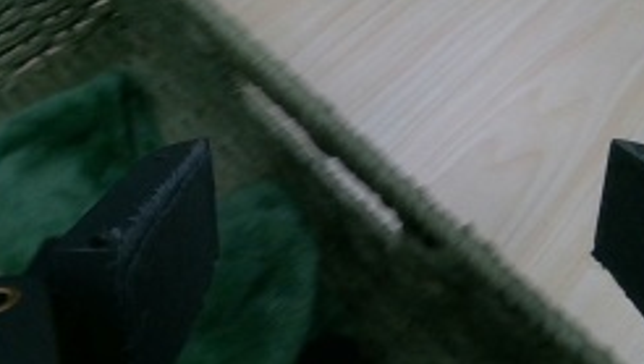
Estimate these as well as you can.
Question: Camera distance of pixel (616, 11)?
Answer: I'd say 29.7 centimetres.

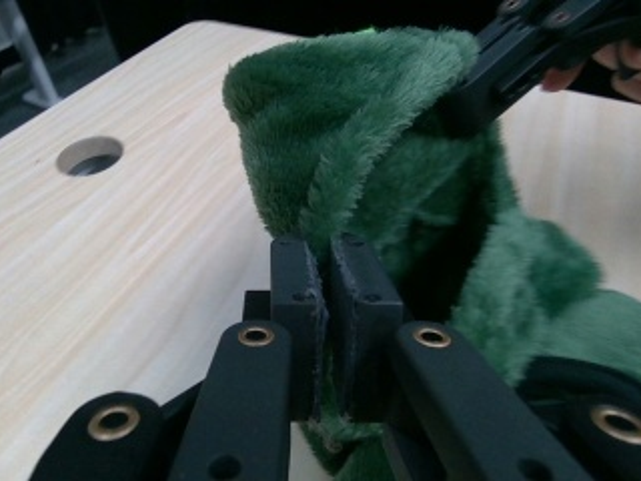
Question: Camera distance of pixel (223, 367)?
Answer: I'd say 6.2 centimetres.

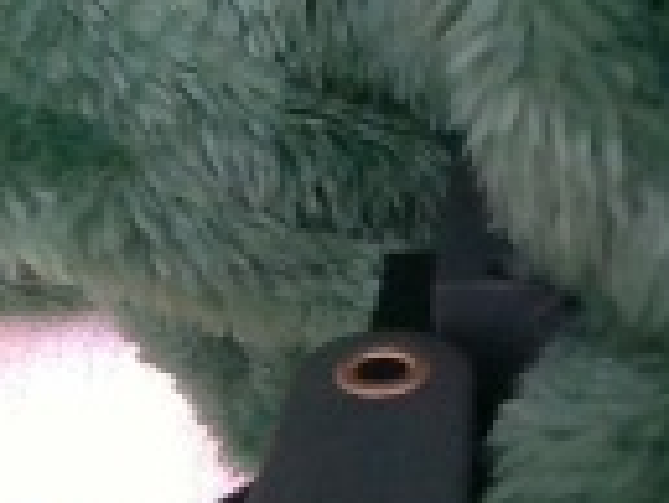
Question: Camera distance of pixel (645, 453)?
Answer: I'd say 6.7 centimetres.

